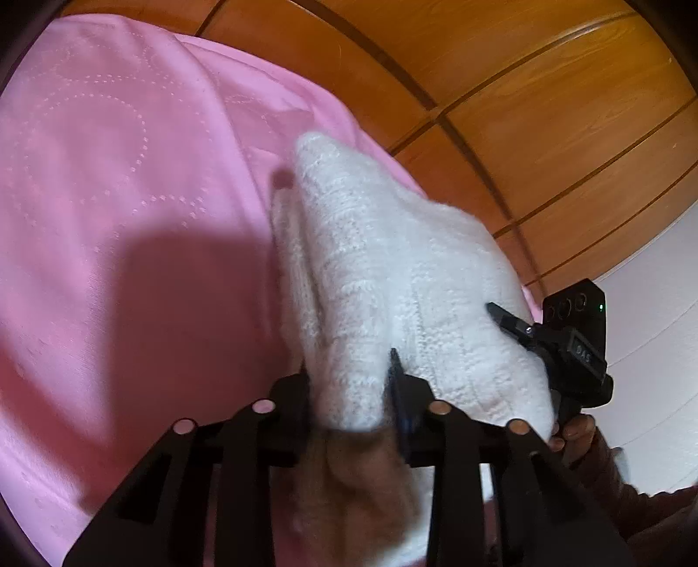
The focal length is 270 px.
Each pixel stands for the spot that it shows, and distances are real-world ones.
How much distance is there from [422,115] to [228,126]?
0.35m

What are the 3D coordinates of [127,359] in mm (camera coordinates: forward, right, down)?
(73, -85, 26)

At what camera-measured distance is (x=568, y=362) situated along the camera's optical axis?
0.508 ft

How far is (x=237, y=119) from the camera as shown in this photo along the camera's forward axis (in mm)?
182

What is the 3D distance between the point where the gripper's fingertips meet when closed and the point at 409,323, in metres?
0.04

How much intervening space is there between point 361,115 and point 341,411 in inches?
17.20

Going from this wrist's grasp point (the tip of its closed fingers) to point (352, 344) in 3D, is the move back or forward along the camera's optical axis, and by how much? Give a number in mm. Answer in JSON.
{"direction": "back", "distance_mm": 27}

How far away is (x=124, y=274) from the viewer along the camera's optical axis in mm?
82

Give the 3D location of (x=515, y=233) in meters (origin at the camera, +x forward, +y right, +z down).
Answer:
(0.634, 0.460, -0.159)

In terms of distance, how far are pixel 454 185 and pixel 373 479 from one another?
21.75 inches

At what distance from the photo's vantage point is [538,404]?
0.15 m

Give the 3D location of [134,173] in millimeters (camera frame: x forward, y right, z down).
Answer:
(97, -115, -62)

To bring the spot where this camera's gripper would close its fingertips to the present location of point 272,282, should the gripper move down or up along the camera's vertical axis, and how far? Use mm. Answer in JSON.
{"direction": "up", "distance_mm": 39}

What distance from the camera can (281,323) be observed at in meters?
0.13

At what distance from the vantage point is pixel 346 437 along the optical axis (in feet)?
0.30

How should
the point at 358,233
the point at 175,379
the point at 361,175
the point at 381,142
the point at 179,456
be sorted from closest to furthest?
1. the point at 179,456
2. the point at 175,379
3. the point at 358,233
4. the point at 361,175
5. the point at 381,142

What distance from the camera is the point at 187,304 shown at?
0.10m

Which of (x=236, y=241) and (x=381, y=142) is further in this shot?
(x=381, y=142)

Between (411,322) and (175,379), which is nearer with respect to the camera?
(175,379)

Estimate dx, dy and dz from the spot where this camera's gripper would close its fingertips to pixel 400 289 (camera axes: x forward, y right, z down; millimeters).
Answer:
(11, 27, -35)

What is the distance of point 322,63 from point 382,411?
0.43 m

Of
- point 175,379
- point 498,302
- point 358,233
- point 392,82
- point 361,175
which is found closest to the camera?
point 175,379

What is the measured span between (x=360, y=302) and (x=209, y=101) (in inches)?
8.17

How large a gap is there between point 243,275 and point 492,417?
0.519 feet

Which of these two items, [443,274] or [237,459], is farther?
[443,274]

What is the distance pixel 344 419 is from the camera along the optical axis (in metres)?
0.09

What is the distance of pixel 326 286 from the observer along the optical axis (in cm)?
11.8
